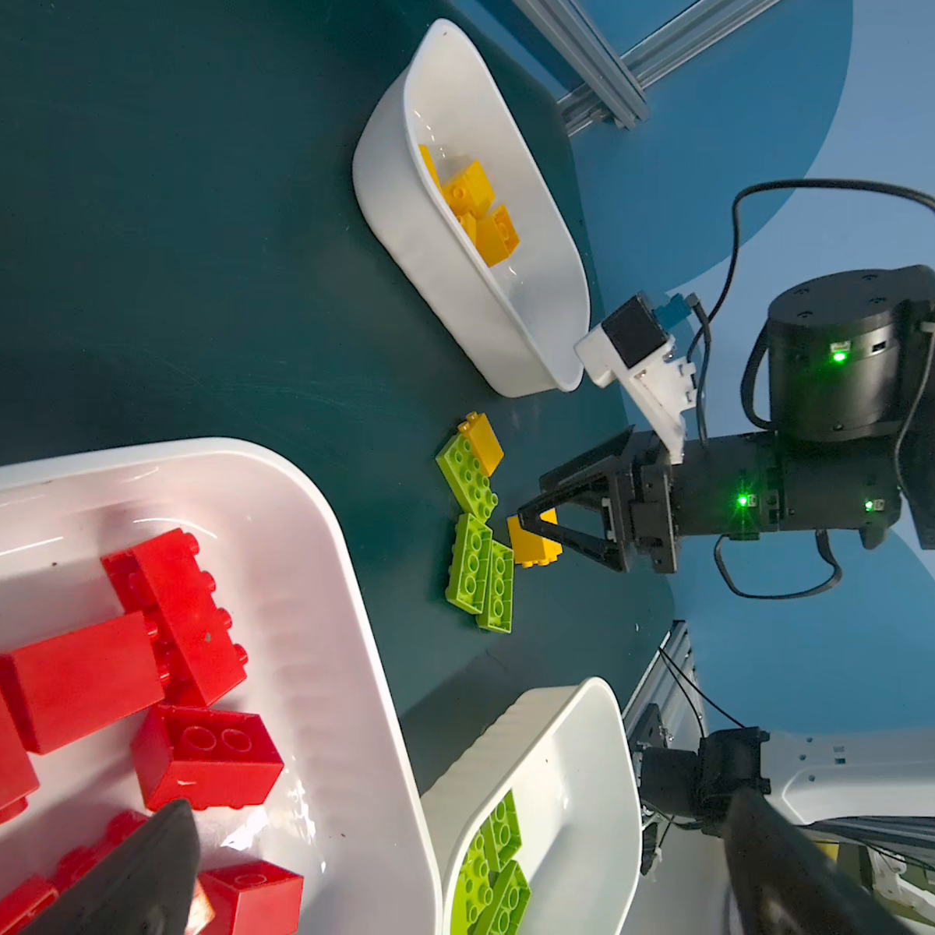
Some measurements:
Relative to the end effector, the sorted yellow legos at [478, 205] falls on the right.
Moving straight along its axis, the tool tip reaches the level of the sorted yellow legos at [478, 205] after 41.4 cm.
